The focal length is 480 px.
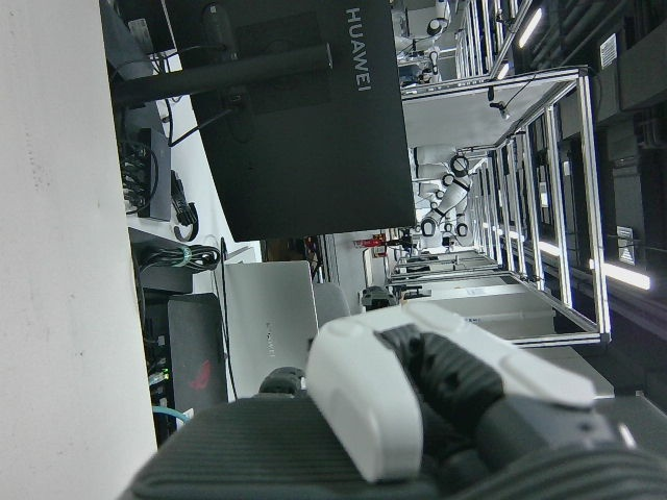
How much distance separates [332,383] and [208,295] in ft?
2.598

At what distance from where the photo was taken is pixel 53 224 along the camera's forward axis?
1.588 ft

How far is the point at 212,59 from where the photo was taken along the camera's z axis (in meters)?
0.735

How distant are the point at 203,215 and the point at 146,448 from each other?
0.481 metres

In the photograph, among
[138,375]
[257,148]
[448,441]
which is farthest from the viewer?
[257,148]

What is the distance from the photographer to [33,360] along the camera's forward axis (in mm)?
444

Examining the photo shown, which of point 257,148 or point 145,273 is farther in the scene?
point 257,148

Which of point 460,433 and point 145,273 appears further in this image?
point 145,273

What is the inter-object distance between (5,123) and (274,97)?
1.264ft

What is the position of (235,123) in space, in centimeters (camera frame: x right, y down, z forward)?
(-16.2, -21.2, 78.5)

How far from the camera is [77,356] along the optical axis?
49.8cm

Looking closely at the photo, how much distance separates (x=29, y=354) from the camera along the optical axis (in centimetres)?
43.9

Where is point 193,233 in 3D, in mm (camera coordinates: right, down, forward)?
(-262, -37, 895)

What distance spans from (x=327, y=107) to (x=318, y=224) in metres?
0.196

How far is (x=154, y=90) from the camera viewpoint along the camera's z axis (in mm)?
670

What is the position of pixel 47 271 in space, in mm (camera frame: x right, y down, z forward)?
(-280, 17, 470)

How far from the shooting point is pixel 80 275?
515 millimetres

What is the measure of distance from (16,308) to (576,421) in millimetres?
480

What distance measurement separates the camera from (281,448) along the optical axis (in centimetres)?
9.3

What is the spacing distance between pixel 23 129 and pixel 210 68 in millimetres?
273

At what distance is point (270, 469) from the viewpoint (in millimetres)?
88

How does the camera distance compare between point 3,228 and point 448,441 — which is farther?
point 3,228

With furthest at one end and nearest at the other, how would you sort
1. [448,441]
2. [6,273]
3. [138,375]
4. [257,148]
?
[257,148] → [138,375] → [6,273] → [448,441]
